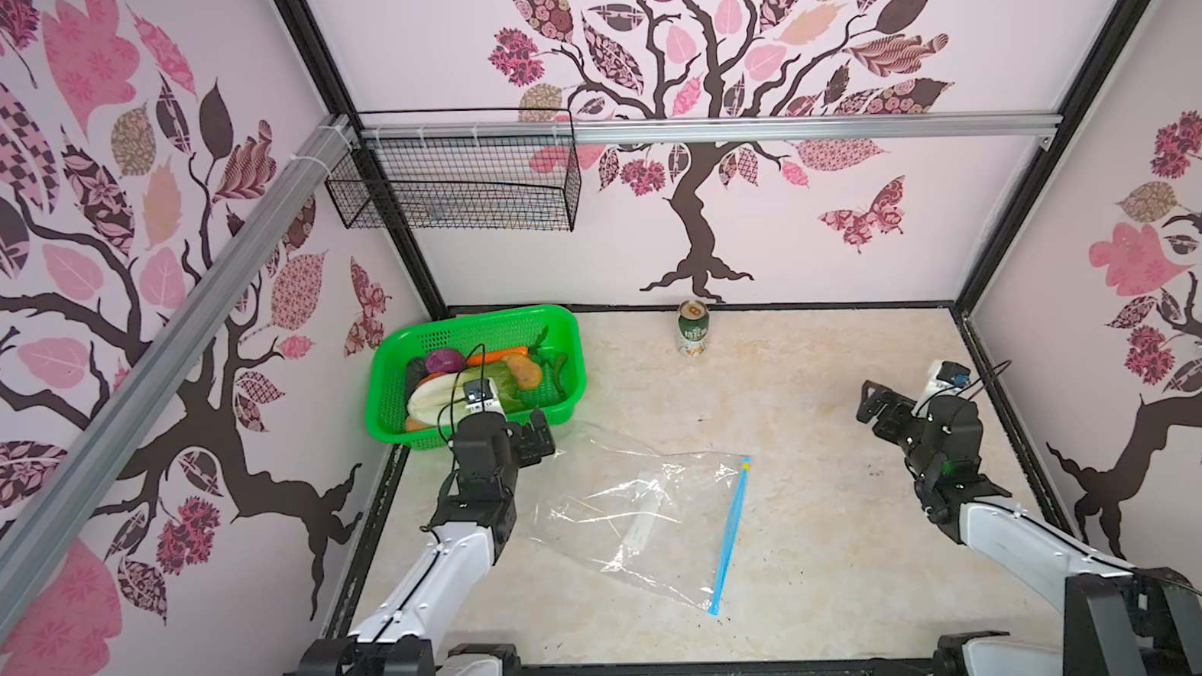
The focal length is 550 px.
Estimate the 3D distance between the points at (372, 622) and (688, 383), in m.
0.73
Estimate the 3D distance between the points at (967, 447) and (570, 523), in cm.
60.1
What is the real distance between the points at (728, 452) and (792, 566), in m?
0.22
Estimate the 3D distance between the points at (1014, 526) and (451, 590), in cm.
56.2
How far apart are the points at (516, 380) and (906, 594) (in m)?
0.76
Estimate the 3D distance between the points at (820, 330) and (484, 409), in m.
0.74
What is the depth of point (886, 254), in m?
1.19
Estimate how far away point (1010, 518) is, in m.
0.58
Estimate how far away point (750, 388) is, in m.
1.11
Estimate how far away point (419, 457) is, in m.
1.00
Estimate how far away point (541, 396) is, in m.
1.09
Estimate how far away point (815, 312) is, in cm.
124.7
